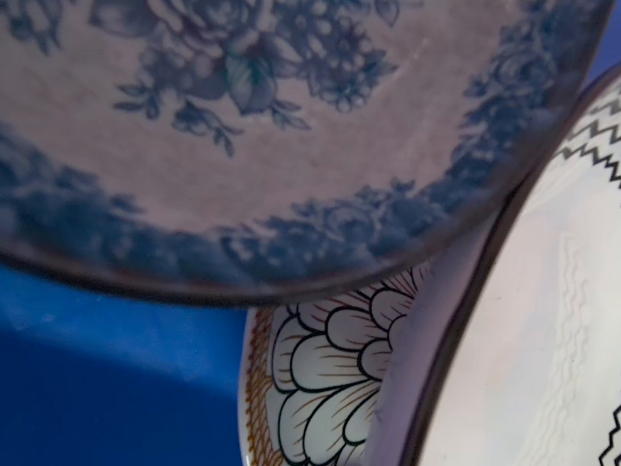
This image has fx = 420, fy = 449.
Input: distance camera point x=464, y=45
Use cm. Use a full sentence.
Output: From the lens, point x=464, y=45 is about 8.2 cm away.
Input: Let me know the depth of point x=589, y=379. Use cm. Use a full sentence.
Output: Relative to the camera, point x=589, y=379 sits at a depth of 18.0 cm.
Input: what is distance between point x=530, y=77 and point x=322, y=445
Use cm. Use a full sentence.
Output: The actual distance between point x=530, y=77 and point x=322, y=445 is close to 13.3 cm.
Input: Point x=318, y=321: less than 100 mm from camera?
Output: No
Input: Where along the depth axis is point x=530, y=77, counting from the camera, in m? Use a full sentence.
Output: Seen from the camera, point x=530, y=77 lies at a depth of 0.071 m.
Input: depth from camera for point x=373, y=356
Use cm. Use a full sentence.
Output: Along the camera's viewing axis, point x=373, y=356 is 16.8 cm out.
